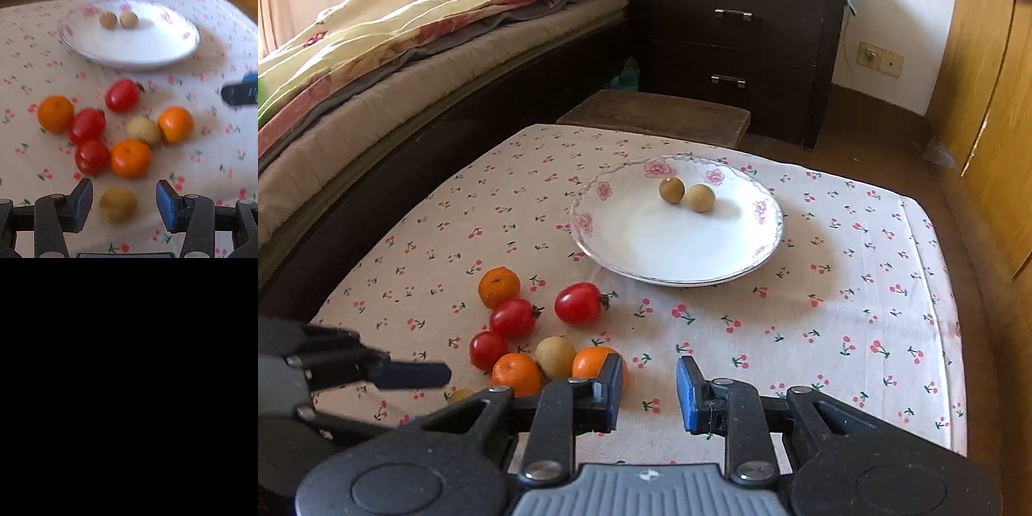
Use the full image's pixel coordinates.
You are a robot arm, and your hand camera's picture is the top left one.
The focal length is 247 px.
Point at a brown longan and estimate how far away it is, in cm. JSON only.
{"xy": [117, 204], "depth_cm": 17.3}
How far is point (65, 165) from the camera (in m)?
0.204
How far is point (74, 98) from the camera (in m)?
0.253
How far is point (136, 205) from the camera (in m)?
0.182
